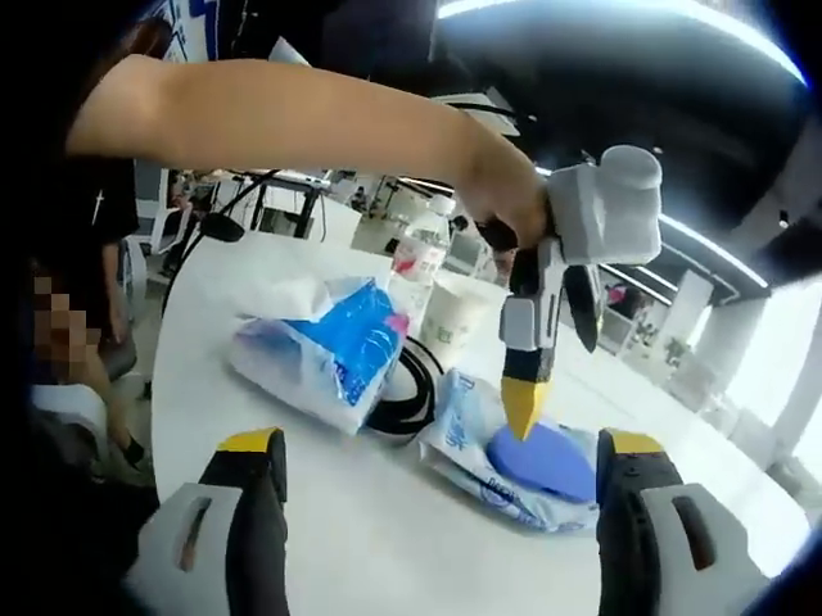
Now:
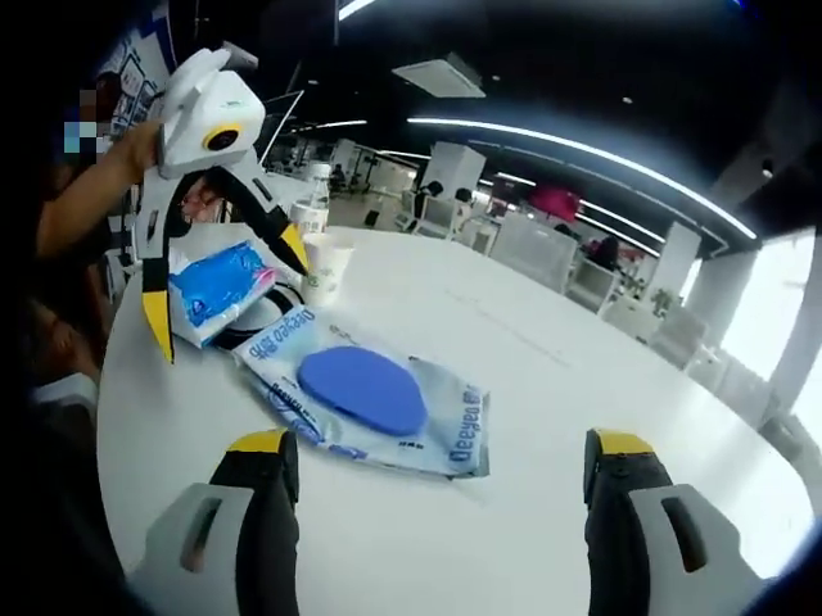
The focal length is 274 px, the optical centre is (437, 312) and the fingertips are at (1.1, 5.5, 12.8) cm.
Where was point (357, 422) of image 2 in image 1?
[558, 498]
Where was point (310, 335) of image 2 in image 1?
[478, 408]
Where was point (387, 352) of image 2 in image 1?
[546, 422]
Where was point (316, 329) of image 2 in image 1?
[481, 400]
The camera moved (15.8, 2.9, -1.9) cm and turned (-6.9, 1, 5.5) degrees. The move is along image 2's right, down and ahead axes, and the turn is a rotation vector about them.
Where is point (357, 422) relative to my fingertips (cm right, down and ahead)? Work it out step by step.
Same point in image 1: (558, 498)
Lens distortion: too large to triangulate
Estimated depth ≈ 18.9 cm
Right of the camera ≈ -6.1 cm
Down from the camera ≈ 8.4 cm
Offset = (right, down, depth) - fingertips = (-6.1, 8.4, 18.9) - (1.1, 5.5, 12.8) = (-7.2, 2.9, 6.1) cm
If I closed now, would that point be between the fingertips? no
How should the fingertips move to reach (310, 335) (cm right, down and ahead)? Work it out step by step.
Same point in image 1: (478, 408)
Lens distortion: too large to triangulate
Estimated depth ≈ 24.4 cm
Right of the camera ≈ -12.4 cm
Down from the camera ≈ 2.3 cm
Offset = (right, down, depth) - fingertips = (-12.4, 2.3, 24.4) - (1.1, 5.5, 12.8) = (-13.5, -3.2, 11.6) cm
If I closed now, would that point be between the fingertips? no
